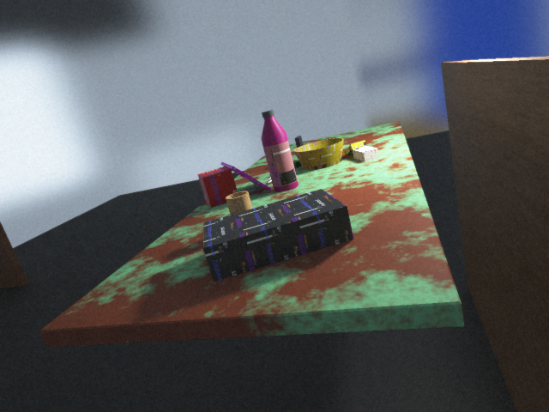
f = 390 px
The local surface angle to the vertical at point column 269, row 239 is 0°.
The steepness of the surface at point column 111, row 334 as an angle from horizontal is 90°.
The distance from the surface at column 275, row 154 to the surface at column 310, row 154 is 18.1 centimeters.
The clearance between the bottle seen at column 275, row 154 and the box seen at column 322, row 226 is 26.8 centimeters.
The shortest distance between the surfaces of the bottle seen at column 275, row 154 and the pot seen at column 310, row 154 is 10.9 centimeters.
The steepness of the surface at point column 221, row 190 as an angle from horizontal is 90°.
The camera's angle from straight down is 74°.
